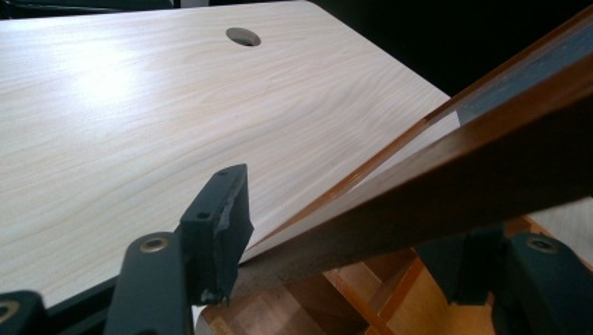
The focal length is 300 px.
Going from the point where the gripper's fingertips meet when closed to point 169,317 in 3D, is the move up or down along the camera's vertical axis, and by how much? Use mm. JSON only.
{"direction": "down", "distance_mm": 18}

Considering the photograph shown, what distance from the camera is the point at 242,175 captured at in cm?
10.2

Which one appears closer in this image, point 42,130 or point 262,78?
point 42,130

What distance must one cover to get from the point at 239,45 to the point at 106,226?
0.968 feet

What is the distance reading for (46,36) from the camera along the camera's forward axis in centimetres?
30.1

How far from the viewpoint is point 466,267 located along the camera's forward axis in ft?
0.235

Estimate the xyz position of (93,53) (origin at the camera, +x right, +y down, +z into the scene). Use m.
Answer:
(-0.207, -0.116, 0.306)

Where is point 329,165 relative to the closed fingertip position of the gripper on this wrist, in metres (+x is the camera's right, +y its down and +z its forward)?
(0.024, -0.010, 0.198)

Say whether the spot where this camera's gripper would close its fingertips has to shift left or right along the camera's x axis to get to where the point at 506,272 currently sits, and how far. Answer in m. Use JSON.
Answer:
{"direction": "right", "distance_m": 0.036}

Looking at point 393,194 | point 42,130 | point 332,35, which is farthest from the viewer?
point 332,35

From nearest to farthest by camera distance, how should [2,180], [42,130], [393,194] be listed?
[393,194] → [2,180] → [42,130]

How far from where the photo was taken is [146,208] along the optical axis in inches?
8.62

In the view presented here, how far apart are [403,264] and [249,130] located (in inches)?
7.35

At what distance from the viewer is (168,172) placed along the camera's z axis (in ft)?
0.803

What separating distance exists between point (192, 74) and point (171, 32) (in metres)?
0.086

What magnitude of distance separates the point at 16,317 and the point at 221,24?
447mm

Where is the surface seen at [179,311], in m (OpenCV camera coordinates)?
(-0.020, 0.025, 0.052)

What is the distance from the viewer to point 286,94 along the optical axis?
36.9cm

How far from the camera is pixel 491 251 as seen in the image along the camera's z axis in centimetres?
7.0

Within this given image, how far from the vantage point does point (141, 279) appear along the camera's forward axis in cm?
6.0

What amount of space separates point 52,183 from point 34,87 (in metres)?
0.108

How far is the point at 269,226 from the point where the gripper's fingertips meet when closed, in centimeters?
13.8

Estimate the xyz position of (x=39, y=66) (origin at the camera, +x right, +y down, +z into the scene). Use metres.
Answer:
(-0.233, -0.092, 0.274)

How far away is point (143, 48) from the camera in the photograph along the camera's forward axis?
13.32 inches

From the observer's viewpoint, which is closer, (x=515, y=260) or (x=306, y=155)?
(x=515, y=260)

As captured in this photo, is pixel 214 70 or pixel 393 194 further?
pixel 214 70

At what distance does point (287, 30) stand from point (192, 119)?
27.8 cm
